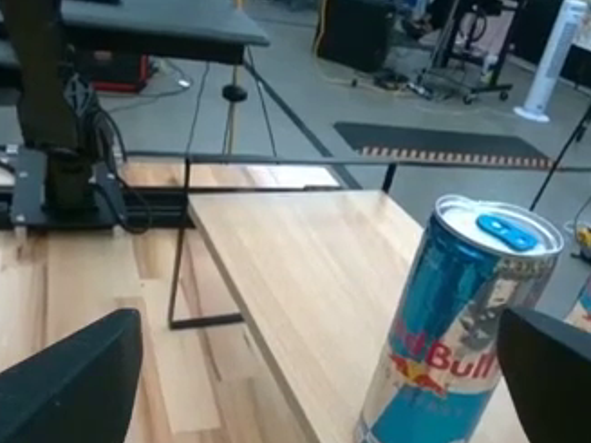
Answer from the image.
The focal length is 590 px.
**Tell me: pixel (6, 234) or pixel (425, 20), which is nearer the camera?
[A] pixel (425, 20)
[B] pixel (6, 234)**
[B]

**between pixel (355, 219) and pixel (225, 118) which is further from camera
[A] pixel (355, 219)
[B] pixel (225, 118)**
[B]

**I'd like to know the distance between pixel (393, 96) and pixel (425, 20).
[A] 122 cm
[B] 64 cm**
[A]

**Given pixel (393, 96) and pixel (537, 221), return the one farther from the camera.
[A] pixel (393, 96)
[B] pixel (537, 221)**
[A]

